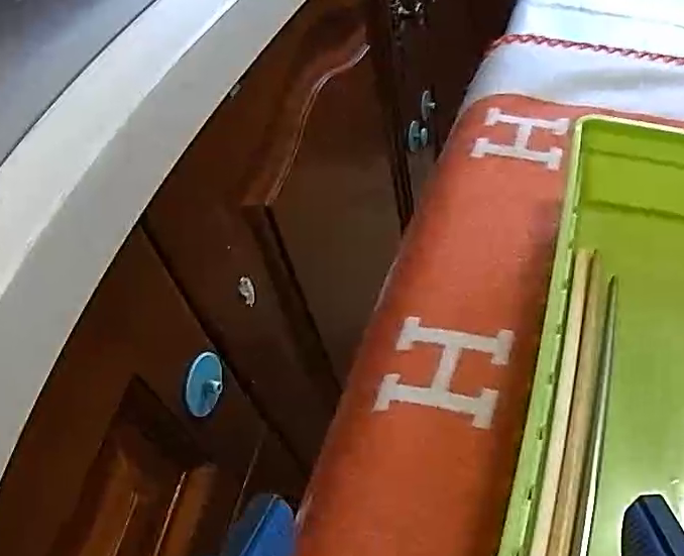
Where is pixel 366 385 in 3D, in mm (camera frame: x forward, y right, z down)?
(244, 10, 43)

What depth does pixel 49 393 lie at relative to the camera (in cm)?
23.1

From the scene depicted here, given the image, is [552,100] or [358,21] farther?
[358,21]

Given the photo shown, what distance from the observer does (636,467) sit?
0.195 metres

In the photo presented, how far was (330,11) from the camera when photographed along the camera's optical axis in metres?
0.434

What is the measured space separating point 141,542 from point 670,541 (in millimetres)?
285

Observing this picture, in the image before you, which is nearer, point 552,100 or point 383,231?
point 552,100

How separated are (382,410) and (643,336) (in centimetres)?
10.9

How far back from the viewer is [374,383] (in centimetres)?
24.2

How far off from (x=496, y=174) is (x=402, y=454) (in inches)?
6.06

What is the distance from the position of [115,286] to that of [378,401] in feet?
0.419

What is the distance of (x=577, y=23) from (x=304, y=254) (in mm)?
265

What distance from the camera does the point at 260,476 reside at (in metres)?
0.420

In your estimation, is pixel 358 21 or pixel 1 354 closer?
pixel 1 354

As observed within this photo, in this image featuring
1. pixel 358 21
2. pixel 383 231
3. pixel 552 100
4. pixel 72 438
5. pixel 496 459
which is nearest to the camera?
pixel 496 459

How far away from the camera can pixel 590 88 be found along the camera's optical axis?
340 millimetres

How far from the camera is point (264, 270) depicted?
0.406 m

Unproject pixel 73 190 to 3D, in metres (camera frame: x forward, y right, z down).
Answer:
(0.205, -0.096, -0.033)

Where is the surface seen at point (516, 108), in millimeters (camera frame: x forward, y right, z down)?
(336, 96, -99)

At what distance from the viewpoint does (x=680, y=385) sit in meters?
0.211

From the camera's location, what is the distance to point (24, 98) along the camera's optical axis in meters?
0.237

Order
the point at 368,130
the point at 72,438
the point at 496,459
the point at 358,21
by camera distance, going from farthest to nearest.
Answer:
the point at 368,130 → the point at 358,21 → the point at 72,438 → the point at 496,459

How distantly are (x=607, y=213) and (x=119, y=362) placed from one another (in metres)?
0.237
